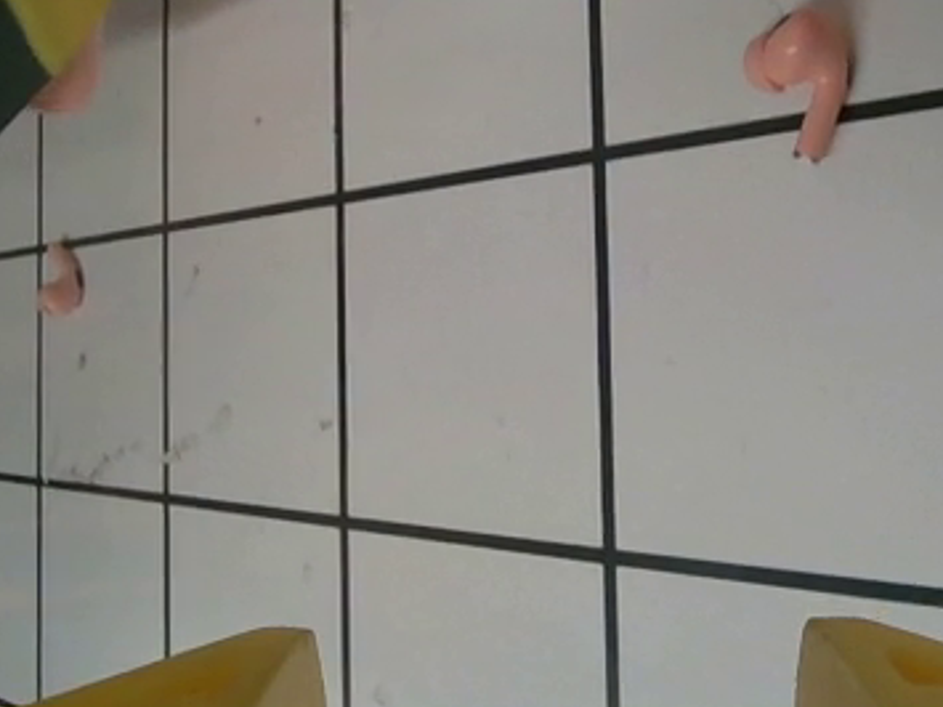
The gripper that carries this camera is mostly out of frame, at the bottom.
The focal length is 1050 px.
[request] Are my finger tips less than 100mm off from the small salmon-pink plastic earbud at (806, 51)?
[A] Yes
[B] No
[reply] [B] No
